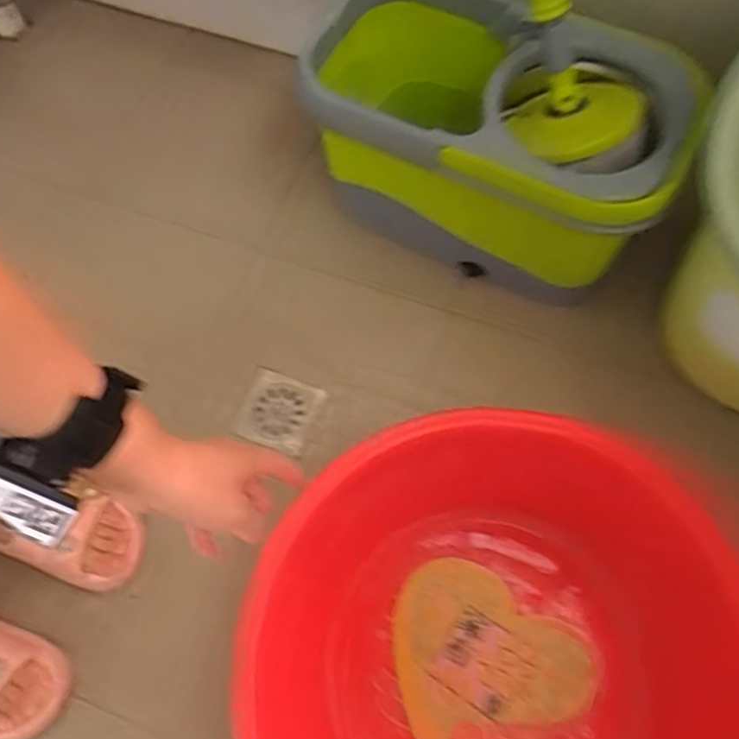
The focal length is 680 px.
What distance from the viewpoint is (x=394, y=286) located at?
951 mm

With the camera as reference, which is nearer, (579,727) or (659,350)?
(579,727)

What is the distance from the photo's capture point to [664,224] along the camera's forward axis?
769 millimetres

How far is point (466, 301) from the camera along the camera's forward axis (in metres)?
0.930

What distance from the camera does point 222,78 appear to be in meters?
1.193

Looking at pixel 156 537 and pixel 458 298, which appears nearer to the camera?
pixel 156 537

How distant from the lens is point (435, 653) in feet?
2.472

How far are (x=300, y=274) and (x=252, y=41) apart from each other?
46.2 cm

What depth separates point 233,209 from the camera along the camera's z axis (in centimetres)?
131.8

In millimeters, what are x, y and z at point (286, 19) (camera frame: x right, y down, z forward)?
(-131, -552, 1051)

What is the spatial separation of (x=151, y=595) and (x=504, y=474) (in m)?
0.428

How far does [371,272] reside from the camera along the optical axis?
38.08 inches

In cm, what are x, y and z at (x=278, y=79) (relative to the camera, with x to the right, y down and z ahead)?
(-15.6, -49.8, 114.9)

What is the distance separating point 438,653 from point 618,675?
19.0 centimetres

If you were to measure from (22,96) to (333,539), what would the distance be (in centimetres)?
104.5

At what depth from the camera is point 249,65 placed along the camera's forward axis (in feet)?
3.793

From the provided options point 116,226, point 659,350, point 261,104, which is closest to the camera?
point 659,350

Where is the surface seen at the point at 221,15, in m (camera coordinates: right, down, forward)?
(-0.242, -0.580, 1.092)

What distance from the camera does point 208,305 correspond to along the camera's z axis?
93.2 cm

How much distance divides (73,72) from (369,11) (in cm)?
63.5

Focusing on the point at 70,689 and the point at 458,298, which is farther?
the point at 458,298

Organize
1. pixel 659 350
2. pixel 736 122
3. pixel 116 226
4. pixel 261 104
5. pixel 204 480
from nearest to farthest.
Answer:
pixel 204 480, pixel 736 122, pixel 659 350, pixel 116 226, pixel 261 104

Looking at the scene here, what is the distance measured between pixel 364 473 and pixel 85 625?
355 mm
